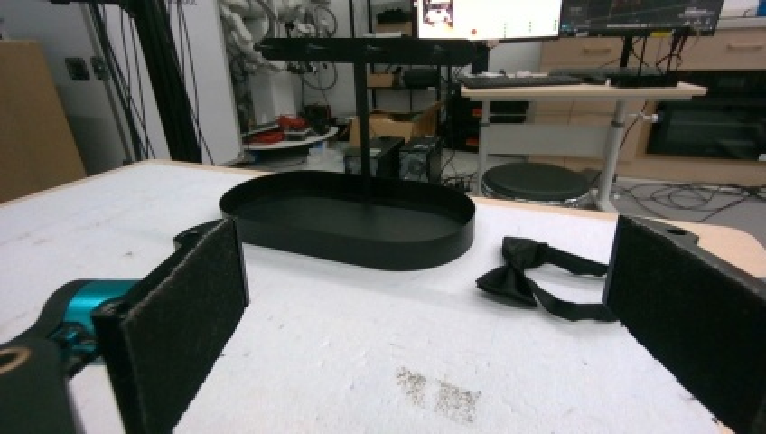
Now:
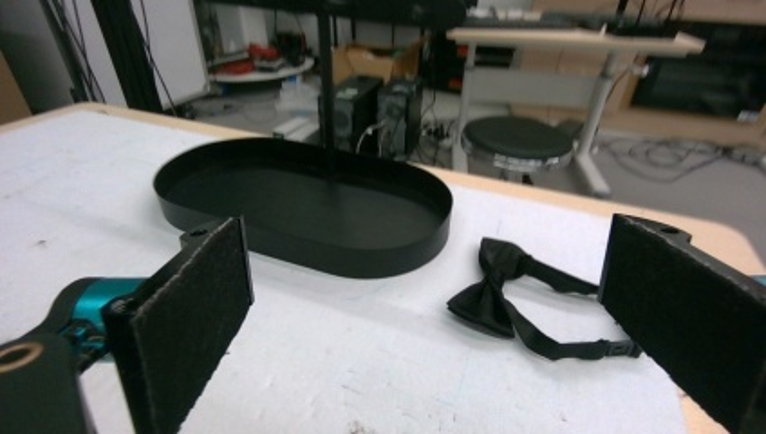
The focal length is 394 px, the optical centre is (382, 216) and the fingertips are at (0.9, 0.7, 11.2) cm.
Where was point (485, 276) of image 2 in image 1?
[507, 262]
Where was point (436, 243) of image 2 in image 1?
[462, 241]
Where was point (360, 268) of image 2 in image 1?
[397, 261]
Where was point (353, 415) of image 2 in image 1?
[400, 363]
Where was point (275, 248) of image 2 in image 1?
[322, 251]
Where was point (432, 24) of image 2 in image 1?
[449, 61]
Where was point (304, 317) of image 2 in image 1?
[352, 298]
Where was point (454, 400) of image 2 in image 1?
[486, 352]
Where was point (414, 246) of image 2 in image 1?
[442, 241]
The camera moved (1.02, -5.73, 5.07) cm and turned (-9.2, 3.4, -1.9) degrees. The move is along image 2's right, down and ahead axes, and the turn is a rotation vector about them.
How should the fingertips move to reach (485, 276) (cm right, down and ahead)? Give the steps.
In image 1: (507, 262)
Lens distortion: small
Without the rotation = (507, 262) rotated by (9.2, -3.4, 1.9) degrees = (480, 202)
Shift in y = 202 − 276 = -74 px
Pixels from centre = 202 − 216 = -14 px
Depth = (focal length × move down − pixels from centre × move ahead) ÷ shift = (394 × (-5.73) − (-14) × 5.07) ÷ (-74) = (-2257.62 − (-70.98)) ÷ (-74) = -2186.64 ÷ (-74) = 29.5 cm
Right of the camera = (x − centre x) × depth ÷ focal length = (485 − 382) × 29.5 ÷ 394 = 7.7 cm
Down from the camera = (y − centre y) × depth ÷ focal length = (276 − 216) × 29.5 ÷ 394 = 4.5 cm
Offset = (right, down, depth) − fingertips = (7.7, 4.5, 29.5) − (0.9, 0.7, 11.2) = (6.8, 3.8, 18.3) cm
Would the fingertips close on that exact spot? no
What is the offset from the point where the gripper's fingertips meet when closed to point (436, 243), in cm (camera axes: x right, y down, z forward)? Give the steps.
In image 1: (462, 241)
Lens distortion: small
Without the rotation = (462, 241) rotated by (9.2, -3.4, 1.9) degrees = (438, 180)
Shift in y = 180 − 243 = -63 px
Pixels from centre = 180 − 216 = -36 px
Depth = (focal length × move down − pixels from centre × move ahead) ÷ shift = (394 × (-5.73) − (-36) × 5.07) ÷ (-63) = (-2257.62 − (-182.52)) ÷ (-63) = -2075.1 ÷ (-63) = 32.9 cm
Right of the camera = (x − centre x) × depth ÷ focal length = (436 − 382) × 32.9 ÷ 394 = 4.5 cm
Down from the camera = (y − centre y) × depth ÷ focal length = (243 − 216) × 32.9 ÷ 394 = 2.3 cm
Offset = (right, down, depth) − fingertips = (4.5, 2.3, 32.9) − (0.9, 0.7, 11.2) = (3.6, 1.6, 21.7) cm
Would the fingertips close on that exact spot? no
